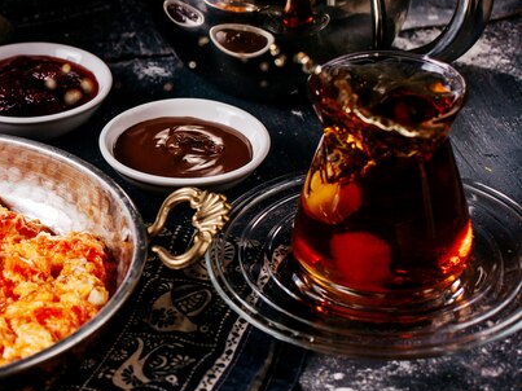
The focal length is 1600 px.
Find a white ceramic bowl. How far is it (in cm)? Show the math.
Position in the image: (197, 113)
Edges: (99, 143), (270, 139)
Size in the image = √((270 − 99)² + (143 − 139)²) = 171 px
Actual size ≈ 8.6 cm
Distance = focal length × actual size / size in the image = 1600 × 8.6 / 171 = 80.5 cm
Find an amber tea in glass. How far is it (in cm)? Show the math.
Position in the image: (382, 181)
Edges: (374, 303), (390, 52)
Size in the image = √((390 − 374)² + (303 − 52)²) = 252 px
Actual size ≈ 10.4 cm
Distance = focal length × actual size / size in the image = 1600 × 10.4 / 252 = 66.0 cm
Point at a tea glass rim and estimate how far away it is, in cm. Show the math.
Position in the image: (412, 60)
Edges: (325, 61), (466, 87)
Size in the image = √((466 − 325)² + (87 − 61)²) = 143 px
Actual size ≈ 6.0 cm
Distance = focal length × actual size / size in the image = 1600 × 6.0 / 143 = 67.1 cm
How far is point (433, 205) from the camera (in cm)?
65.4
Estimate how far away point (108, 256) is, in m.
0.70
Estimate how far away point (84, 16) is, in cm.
99.9
